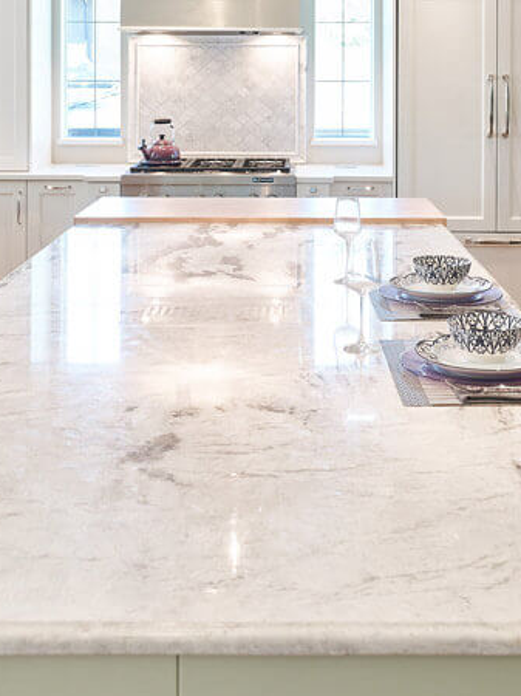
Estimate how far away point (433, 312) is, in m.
2.42
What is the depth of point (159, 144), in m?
6.41
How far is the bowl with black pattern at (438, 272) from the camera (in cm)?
252.3
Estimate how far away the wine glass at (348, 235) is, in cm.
248.0
